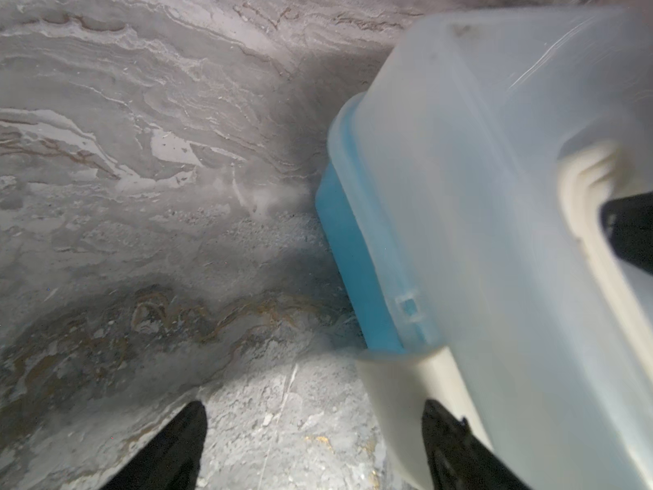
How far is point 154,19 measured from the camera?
19.1 centimetres

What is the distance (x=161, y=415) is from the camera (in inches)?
5.73

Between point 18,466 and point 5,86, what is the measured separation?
196 mm

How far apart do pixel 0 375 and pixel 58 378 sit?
0.97 inches

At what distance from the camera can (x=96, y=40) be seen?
176 mm

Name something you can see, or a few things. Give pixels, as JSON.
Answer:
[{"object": "latch", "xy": [405, 395]}]

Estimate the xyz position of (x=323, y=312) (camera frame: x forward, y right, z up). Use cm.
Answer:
(18.1, -0.2, -4.0)

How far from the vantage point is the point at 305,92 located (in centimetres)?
21.4

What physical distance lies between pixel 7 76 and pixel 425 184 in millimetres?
251

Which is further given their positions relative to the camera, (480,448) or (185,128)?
(185,128)

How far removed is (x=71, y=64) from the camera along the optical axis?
16.8 cm

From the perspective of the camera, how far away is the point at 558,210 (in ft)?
0.274

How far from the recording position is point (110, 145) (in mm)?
165

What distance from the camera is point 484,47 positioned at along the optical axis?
0.309 ft

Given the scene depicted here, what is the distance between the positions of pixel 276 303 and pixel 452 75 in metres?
0.141

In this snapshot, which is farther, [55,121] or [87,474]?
[55,121]

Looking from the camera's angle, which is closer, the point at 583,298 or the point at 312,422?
the point at 583,298

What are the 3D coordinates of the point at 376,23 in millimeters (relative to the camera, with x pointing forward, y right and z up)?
(252, 47, 196)
